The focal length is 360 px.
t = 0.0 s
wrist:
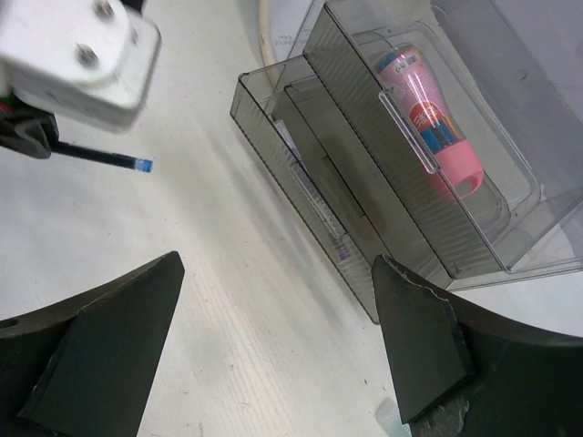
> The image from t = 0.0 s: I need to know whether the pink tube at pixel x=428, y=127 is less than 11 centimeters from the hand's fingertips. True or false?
False.
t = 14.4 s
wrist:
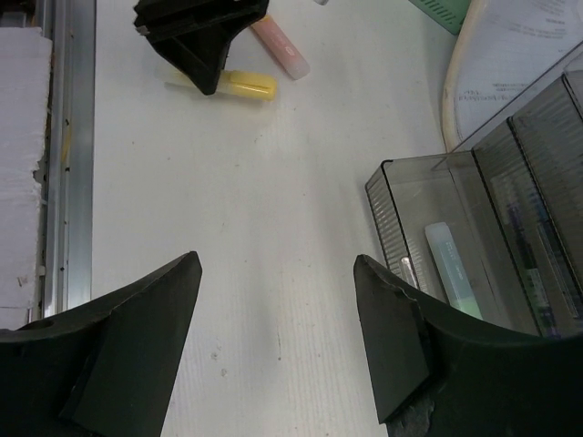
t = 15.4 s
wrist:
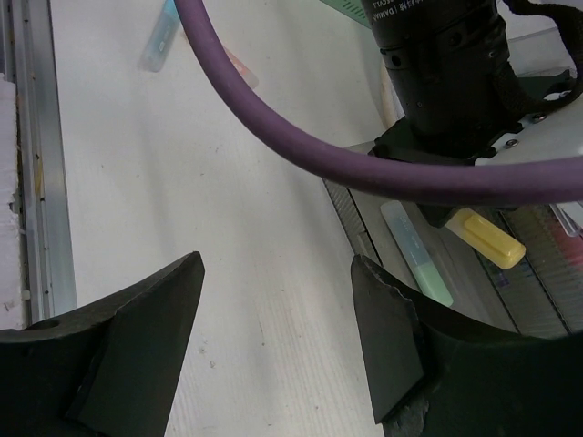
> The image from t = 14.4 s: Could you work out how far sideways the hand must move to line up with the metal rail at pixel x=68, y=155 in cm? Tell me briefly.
About 21.0 centimeters to the left.
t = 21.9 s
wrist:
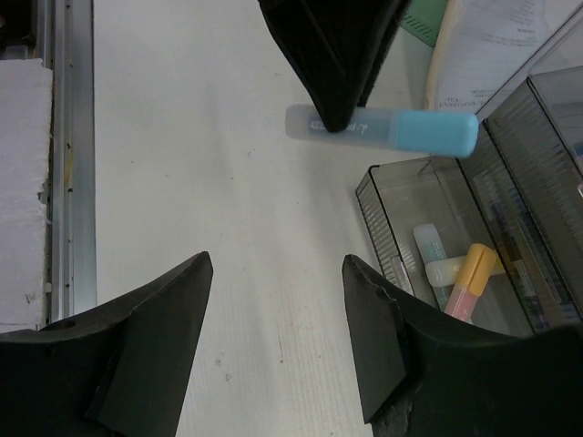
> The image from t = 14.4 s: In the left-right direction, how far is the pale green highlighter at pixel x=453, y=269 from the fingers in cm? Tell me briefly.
That's 16.4 centimeters to the right.
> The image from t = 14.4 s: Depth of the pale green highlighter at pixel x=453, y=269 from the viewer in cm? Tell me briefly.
34.9 centimeters, roughly.
